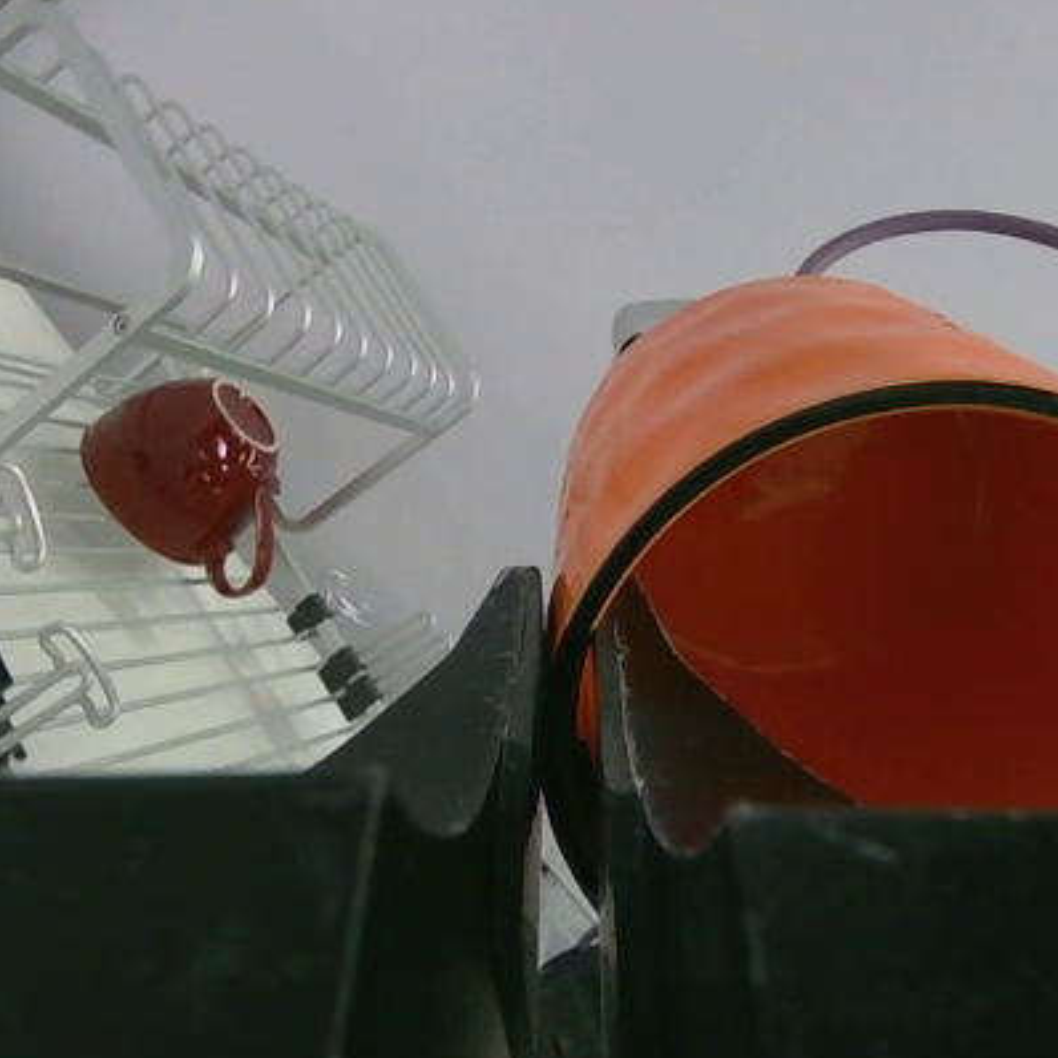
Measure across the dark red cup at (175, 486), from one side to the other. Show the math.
Actual size ≈ 10.1 cm
Edges: (92, 482), (273, 491)
Size in pixels = sqrt((273 - 92)^2 + (491 - 482)^2) = 181 px
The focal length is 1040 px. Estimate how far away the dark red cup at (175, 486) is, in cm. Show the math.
Depth = focal length * actual size / size in pixels = 1040 * 10.1 / 181 = 58.0 cm
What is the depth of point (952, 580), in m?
0.17
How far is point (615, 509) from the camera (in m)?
0.12
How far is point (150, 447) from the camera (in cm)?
59.7
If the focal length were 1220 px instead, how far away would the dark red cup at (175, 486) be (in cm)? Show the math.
Depth = focal length * actual size / size in pixels = 1220 * 10.1 / 181 = 68.1 cm
